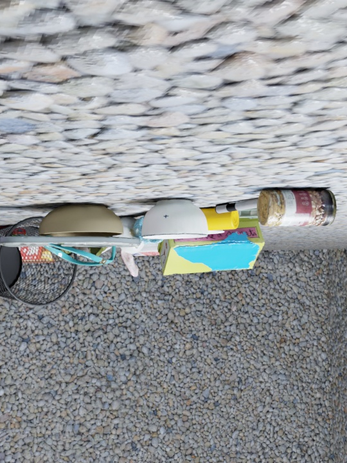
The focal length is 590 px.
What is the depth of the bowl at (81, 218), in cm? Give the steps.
Edges: (39, 224), (122, 224)
True span ~ 14.8 cm
Span in pixels = 122 - 39 = 83 px
Depth = focal length * true span / span in pixels = 590 * 14.8 / 83 = 105.2 cm
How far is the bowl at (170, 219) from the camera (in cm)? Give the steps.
Edges: (140, 230), (208, 226)
True span ~ 11.5 cm
Span in pixels = sqrt((208 - 140)**2 + (230 - 226)**2) = 68 px
Depth = focal length * true span / span in pixels = 590 * 11.5 / 68 = 99.8 cm
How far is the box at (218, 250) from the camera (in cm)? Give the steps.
Edges: (160, 250), (264, 242)
True span ~ 23.6 cm
Span in pixels = sqrt((264 - 160)**2 + (250 - 242)**2) = 104 px
Depth = focal length * true span / span in pixels = 590 * 23.6 / 104 = 133.9 cm
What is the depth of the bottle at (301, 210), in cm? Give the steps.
Edges: (256, 208), (336, 206)
True span ~ 12.1 cm
Span in pixels = sqrt((336 - 256)**2 + (208 - 206)**2) = 80 px
Depth = focal length * true span / span in pixels = 590 * 12.1 / 80 = 89.2 cm
